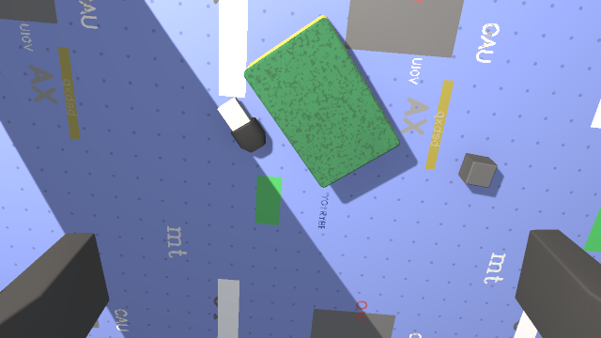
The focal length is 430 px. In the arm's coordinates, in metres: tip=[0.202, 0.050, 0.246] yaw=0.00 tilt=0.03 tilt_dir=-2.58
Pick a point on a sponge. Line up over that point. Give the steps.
Sponge: at (321, 102)
Going straight down, the gripper lands at: (312, 102)
Error right in the picture ≈ 0.005 m
Error up in the picture ≈ 0.000 m
Picture right, in the arm's axes = (cos(yaw), sin(yaw)) = (cos(0.00), sin(0.00)) = (1.000, 0.000)
Picture up, in the arm's axes = (-sin(yaw), cos(yaw)) = (0.000, 1.000)
Move = error right × picture right + error up × picture up = 0.005 × (1.000, 0.000) + 0.000 × (0.000, 1.000) = (0.005, 0.000) m
New position = tip + move = (0.202, 0.050) + (0.005, 0.000) = (0.207, 0.050) m
Distance to move = √(0.005² + 0.000²) = 0.005 m
Lined up to begin with (within 0.02 m)? 0.005 < 0.02, so yes
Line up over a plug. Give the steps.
Plug: at (242, 126)
Going straight down, the gripper lands at: (312, 102)
Error right in the picture ≈ -0.045 m
Error up in the picture ≈ -0.019 m
Picture right, in the arm's axes = (cos(yaw), sin(yaw)) = (cos(0.00), sin(0.00)) = (1.000, 0.000)
Picture up, in the arm's axes = (-sin(yaw), cos(yaw)) = (0.000, 1.000)
Move = error right × picture right + error up × picture up = -0.045 × (1.000, 0.000) + (-0.019) × (0.000, 1.000) = (-0.045, -0.019) m
New position = tip + move = (0.202, 0.050) + (-0.045, -0.019) = (0.157, 0.031) m
Distance to move = √((-0.045)² + (-0.019)²) = 0.049 m
Lined up to begin with (within 0.02 m)? 0.049 ≥ 0.02, so no
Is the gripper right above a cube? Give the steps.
Cube: at (477, 170)
Going straight down, the gripper lands at: (312, 102)
Error right in the picture ≈ 0.107 m
Error up in the picture ≈ -0.049 m
Picture right, in the arm's axes = (cos(yaw), sin(yaw)) = (cos(0.00), sin(0.00)) = (1.000, 0.000)
Picture up, in the arm's axes = (-sin(yaw), cos(yaw)) = (0.000, 1.000)
Move = error right × picture right + error up × picture up = 0.107 × (1.000, 0.000) + (-0.049) × (0.000, 1.000) = (0.107, -0.049) m
New position = tip + move = (0.202, 0.050) + (0.107, -0.049) = (0.309, 0.001) m
Distance to move = √(0.107² + (-0.049)²) = 0.118 m
Lined up (within 0.02 m)? 0.118 ≥ 0.02, so no
